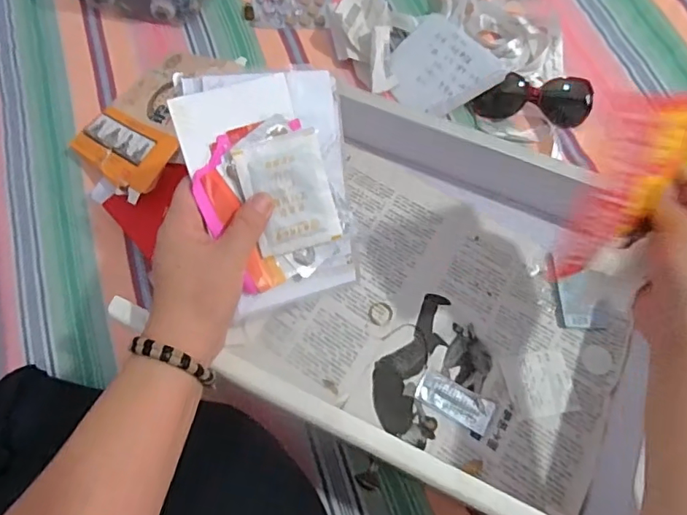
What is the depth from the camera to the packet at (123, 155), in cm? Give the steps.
Edge pixels: (78, 132), (154, 184)
Real size parallel to the image plane ~ 10.3 cm
Size in the image = sqrt((154 - 78)**2 + (184 - 132)**2) = 92 px
Focal length ~ 520 px
Depth = focal length * real size / size in the image = 520 * 10.3 / 92 = 58.2 cm
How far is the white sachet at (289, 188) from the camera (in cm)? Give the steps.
Edge pixels: (271, 135), (302, 251)
Real size parallel to the image plane ~ 8.7 cm
Size in the image = sqrt((302 - 271)**2 + (251 - 135)**2) = 120 px
Depth = focal length * real size / size in the image = 520 * 8.7 / 120 = 37.7 cm
